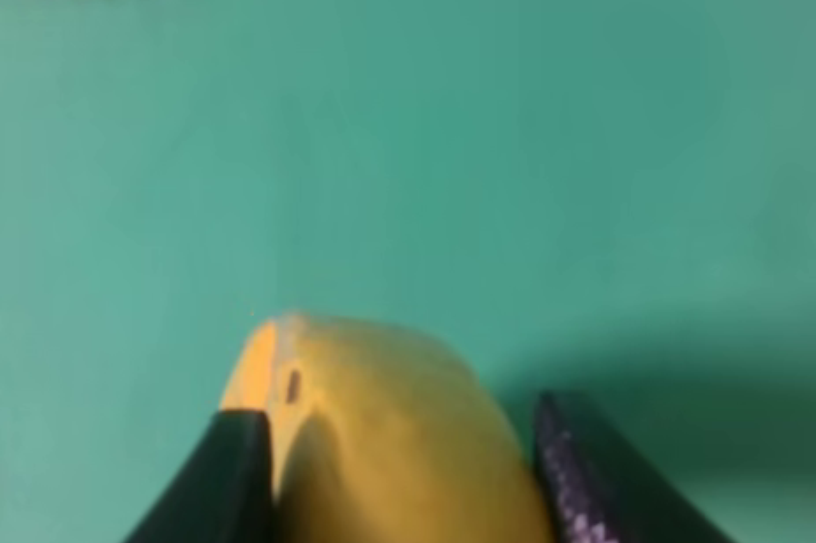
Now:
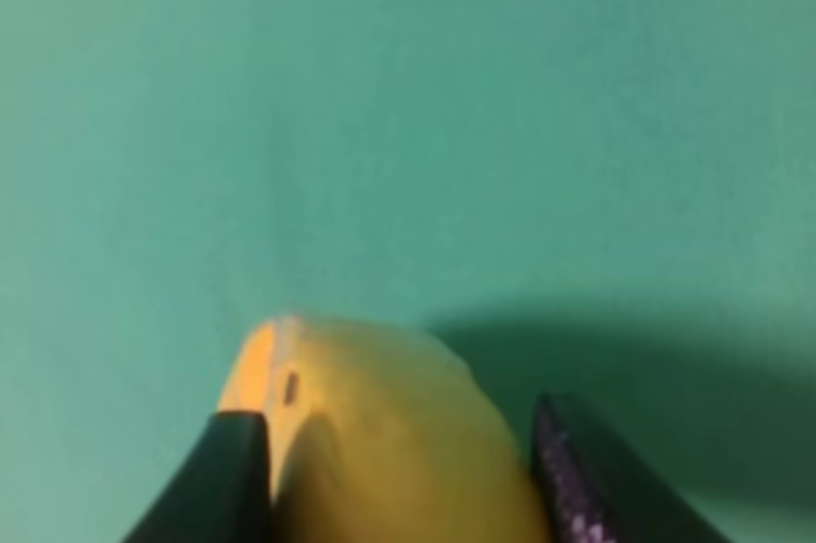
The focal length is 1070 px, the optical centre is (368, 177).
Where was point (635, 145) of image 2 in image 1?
[592, 314]
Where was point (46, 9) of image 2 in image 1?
[88, 216]
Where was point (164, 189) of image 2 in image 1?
[190, 365]
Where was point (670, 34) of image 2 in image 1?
[615, 232]
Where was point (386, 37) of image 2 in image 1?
[395, 236]
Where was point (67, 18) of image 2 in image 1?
[108, 223]
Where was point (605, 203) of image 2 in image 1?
[571, 359]
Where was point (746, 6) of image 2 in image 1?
[667, 213]
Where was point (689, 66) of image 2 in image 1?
[630, 255]
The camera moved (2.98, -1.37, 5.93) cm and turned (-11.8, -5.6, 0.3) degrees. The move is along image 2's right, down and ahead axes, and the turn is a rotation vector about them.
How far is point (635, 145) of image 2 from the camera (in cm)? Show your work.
Match in image 1: (592, 314)
Lens distortion: small
With the camera's turn undone = (592, 314) rotated by (11.8, 5.6, -0.3) degrees = (703, 92)
Disparity in x = 703 - 635 = 68 px
Pixels from centre = 703 - 368 = 335 px
Depth = (focal length * move right - pixels from centre * move ahead) / disparity = (1070 * 2.98 - 335 * 5.93) / 68 = (3188.6 - 1986.55) / 68 = 1202.05 / 68 = 17.7 cm
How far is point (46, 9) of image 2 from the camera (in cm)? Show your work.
Match in image 1: (88, 216)
Lens distortion: small
With the camera's turn undone = (88, 216) rotated by (11.8, 5.6, -0.3) degrees = (194, -4)
Disparity in x = 194 - 46 = 148 px
Pixels from centre = 194 - 368 = -174 px
Depth = (focal length * move right - pixels from centre * move ahead) / disparity = (1070 * 2.98 - (-174) * 5.93) / 148 = (3188.6 - (-1031.82)) / 148 = 4220.42 / 148 = 28.5 cm
